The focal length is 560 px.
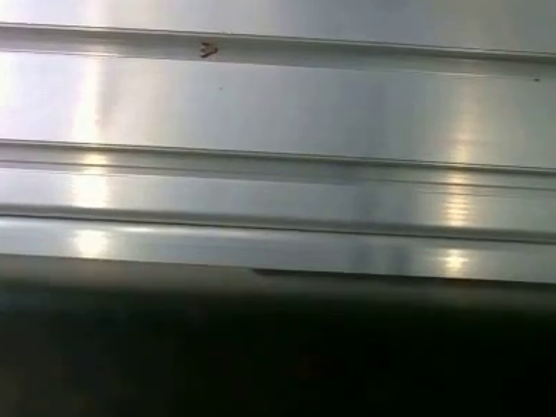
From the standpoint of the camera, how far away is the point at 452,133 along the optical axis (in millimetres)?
200

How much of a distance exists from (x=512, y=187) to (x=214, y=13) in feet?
0.39

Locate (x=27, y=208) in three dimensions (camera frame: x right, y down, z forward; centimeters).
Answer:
(-8.6, 0.0, 19.0)

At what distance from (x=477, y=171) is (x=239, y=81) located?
89 millimetres

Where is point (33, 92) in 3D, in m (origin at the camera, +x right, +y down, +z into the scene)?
(-0.084, -0.040, 0.192)

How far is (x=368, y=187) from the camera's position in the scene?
0.652ft

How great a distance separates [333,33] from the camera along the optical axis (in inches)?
7.76

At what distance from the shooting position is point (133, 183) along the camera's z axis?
19.4 cm

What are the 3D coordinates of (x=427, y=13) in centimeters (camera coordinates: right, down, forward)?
(5.1, -6.6, 19.9)

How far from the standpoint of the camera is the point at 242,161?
0.20 m

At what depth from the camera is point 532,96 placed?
202 millimetres

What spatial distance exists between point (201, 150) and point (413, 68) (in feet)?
0.26

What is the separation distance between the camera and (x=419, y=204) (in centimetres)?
19.9

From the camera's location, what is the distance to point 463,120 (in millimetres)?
201

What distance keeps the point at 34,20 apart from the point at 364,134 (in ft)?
0.39

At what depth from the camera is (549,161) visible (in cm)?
20.1

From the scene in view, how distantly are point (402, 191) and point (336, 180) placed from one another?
0.02m
